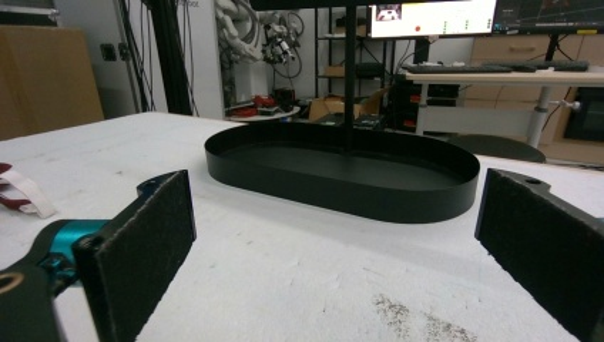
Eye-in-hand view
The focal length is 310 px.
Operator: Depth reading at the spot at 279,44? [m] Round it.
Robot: That's 3.0 metres.
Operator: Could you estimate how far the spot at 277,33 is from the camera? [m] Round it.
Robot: About 3.0 metres.
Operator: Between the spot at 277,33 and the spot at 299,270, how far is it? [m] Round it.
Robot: I'd say 3.2 metres.
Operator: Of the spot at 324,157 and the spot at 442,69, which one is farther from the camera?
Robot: The spot at 442,69, it's more distant.
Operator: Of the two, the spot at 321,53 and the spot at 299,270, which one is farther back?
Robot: the spot at 321,53
